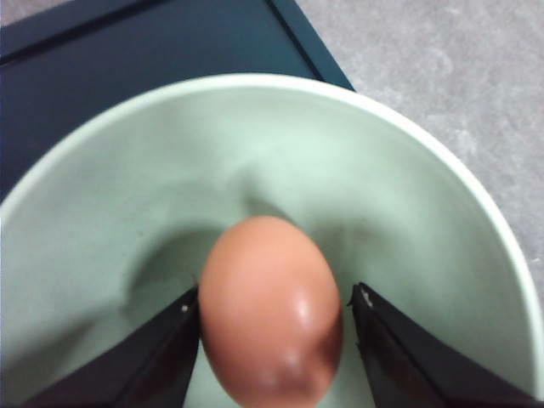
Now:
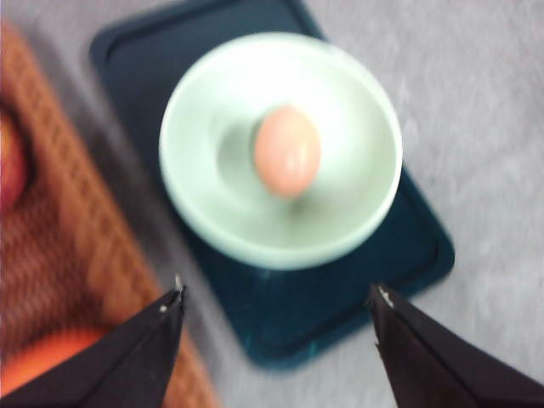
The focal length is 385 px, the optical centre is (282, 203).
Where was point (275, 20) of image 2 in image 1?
[241, 31]
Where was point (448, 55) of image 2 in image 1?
[528, 77]
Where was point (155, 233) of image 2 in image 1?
out of view
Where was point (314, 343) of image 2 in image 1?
out of view
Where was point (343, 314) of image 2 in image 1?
out of view
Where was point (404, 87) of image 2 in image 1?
[465, 137]
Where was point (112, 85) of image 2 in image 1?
out of view
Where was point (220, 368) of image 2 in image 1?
out of view
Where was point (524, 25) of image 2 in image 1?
out of view
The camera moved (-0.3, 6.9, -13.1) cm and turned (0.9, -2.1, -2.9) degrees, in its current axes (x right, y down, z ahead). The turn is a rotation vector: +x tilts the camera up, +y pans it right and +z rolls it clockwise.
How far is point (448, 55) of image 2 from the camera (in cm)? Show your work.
In image 1: (528, 77)
Lens distortion: small
Without the rotation = (528, 77) rotated by (-0.9, 2.1, 2.9) degrees = (553, 94)
Disparity in x = 553 − 448 = 105 px
Pixels from centre = 553 − 282 = 271 px
Depth = (focal length × move right − pixels from centre × move ahead) / disparity = (385 × (-0.3) − 271 × (-13.1)) / 105 = (-115.5 − (-3550.1)) / 105 = 3434.6 / 105 = 32.7 cm
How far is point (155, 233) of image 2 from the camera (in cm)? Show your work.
In image 1: out of view, so can't triangulate
Depth by eye ≈ 25.8 cm
